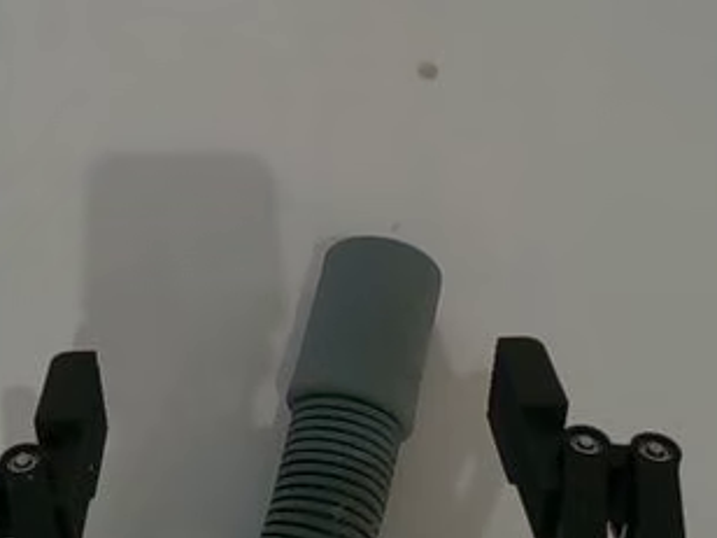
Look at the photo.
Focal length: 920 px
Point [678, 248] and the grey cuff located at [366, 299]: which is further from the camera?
point [678, 248]
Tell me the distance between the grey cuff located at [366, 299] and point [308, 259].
3.7 cm
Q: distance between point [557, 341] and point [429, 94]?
7.8 cm
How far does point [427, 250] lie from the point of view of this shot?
23.8 cm
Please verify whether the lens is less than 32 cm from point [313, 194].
yes
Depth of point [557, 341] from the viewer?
23.1 cm
